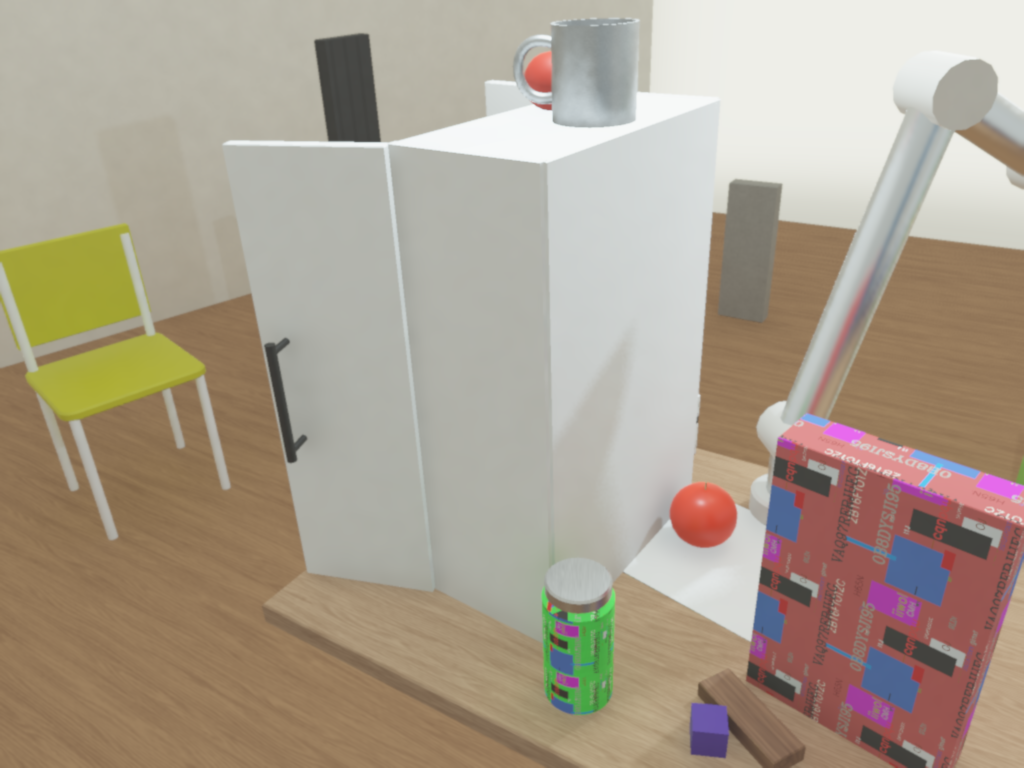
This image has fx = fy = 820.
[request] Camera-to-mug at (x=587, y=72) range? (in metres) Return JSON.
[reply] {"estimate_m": 0.722}
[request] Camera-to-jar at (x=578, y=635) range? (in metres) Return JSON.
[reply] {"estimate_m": 0.733}
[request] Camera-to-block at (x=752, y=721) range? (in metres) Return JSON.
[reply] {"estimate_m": 0.750}
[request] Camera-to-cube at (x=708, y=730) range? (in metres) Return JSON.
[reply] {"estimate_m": 0.730}
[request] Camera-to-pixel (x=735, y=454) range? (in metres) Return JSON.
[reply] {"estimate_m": 2.863}
